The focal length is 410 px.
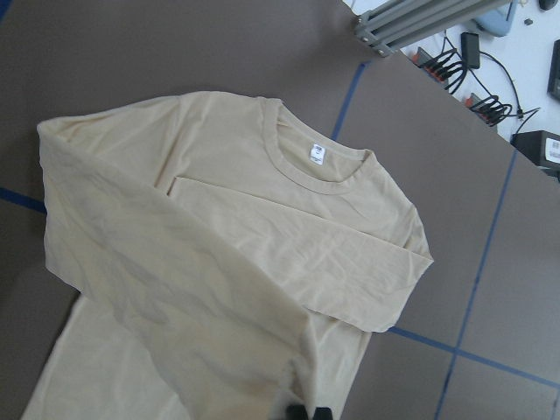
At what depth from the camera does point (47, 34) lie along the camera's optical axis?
39.6cm

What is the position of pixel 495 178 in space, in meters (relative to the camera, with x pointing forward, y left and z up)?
(0.761, -0.403, 0.064)

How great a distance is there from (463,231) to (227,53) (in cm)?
50.2

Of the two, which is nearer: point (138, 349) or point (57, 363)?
point (57, 363)

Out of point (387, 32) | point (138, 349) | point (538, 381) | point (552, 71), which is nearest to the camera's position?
point (138, 349)

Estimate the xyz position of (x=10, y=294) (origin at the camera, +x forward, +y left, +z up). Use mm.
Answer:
(385, 257, -78)

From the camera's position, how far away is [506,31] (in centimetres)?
89.0

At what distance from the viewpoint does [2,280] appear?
0.382 meters

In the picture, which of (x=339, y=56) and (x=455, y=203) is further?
(x=455, y=203)

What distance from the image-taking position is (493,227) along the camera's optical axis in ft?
2.505

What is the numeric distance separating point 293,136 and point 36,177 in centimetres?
30.1

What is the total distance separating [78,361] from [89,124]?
24.3 centimetres

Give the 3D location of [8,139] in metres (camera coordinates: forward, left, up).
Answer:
(0.382, 0.257, 0.069)

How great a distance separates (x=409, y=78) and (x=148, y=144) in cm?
42.2

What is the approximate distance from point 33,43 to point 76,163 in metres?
0.167

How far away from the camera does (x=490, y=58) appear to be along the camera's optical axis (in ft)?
2.936

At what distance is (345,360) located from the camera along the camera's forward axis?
0.590 m

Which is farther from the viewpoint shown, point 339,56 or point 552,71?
point 552,71

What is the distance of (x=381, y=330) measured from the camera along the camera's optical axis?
0.608m

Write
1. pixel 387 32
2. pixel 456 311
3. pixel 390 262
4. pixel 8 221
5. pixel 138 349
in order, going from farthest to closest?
pixel 456 311
pixel 390 262
pixel 387 32
pixel 138 349
pixel 8 221

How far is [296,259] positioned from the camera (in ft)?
1.779

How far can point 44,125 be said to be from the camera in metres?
0.394

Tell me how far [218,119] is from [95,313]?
0.254 meters
